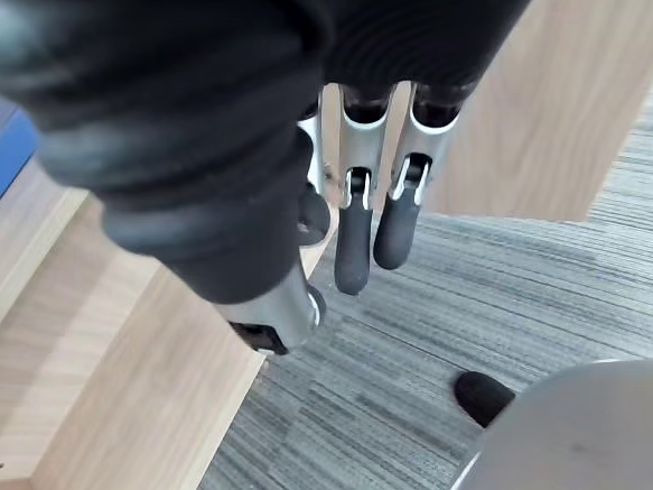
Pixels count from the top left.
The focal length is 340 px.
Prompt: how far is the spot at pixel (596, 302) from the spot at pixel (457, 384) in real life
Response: Approximately 0.250 m

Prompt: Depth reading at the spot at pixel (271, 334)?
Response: Approximately 0.082 m

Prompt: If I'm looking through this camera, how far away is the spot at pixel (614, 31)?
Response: Approximately 0.319 m

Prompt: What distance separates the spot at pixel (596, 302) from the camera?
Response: Approximately 0.548 m

